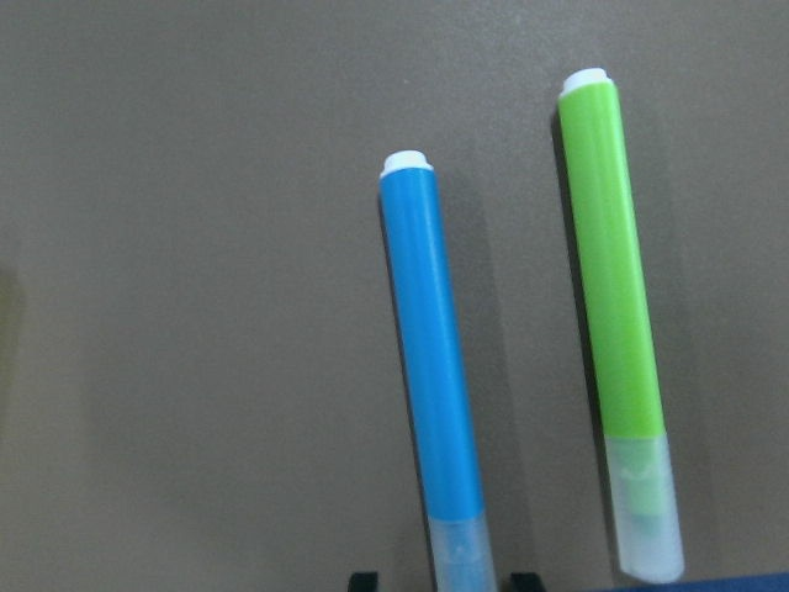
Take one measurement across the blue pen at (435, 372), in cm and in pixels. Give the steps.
True size ≈ 1.5 cm
Edge pixels: (406, 377), (462, 369)
Size in the image = √((462 - 406)² + (377 - 369)²) = 57 px
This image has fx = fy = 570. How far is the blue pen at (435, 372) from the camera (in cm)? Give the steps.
Depth = focal length · true size / size in the image = 570 · 1.5 / 57 = 15.0 cm
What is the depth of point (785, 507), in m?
0.151
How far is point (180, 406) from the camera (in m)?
0.167
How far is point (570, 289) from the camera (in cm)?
16.0
